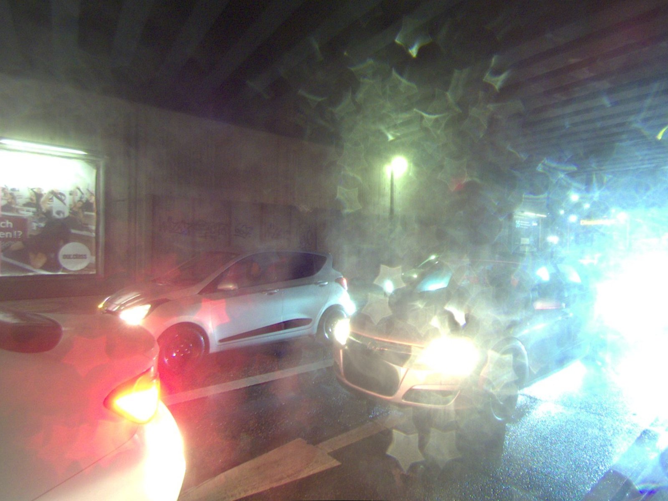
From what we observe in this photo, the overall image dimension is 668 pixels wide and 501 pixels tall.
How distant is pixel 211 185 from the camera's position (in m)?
11.6

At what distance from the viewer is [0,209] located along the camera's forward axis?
8583mm

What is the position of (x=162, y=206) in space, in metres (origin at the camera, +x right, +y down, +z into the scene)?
(-4.41, -1.09, 10.76)

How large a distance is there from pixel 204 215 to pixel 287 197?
9.24 ft

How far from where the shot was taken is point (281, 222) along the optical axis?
13.2 metres

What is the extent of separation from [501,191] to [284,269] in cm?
1964

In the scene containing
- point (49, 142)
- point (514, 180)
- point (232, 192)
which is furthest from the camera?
point (514, 180)

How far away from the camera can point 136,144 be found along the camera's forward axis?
10.3m

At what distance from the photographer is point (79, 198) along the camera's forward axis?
9469 mm

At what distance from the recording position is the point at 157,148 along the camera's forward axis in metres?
10.6

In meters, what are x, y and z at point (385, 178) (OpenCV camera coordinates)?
(2.03, -2.72, 16.26)

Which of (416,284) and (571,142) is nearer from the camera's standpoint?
(416,284)

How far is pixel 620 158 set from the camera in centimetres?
1762

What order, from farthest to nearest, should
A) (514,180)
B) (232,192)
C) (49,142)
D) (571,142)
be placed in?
(514,180)
(571,142)
(232,192)
(49,142)

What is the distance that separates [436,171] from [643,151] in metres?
8.31

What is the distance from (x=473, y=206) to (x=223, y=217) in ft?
44.3

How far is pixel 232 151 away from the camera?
12.0 m

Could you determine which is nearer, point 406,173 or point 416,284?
point 416,284

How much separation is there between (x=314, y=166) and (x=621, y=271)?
9.15 m

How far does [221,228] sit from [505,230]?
16.9m

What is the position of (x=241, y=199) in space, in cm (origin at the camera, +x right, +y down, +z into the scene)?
(-271, -144, 1226)

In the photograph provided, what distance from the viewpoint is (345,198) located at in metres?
14.9

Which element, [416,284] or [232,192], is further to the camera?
[232,192]
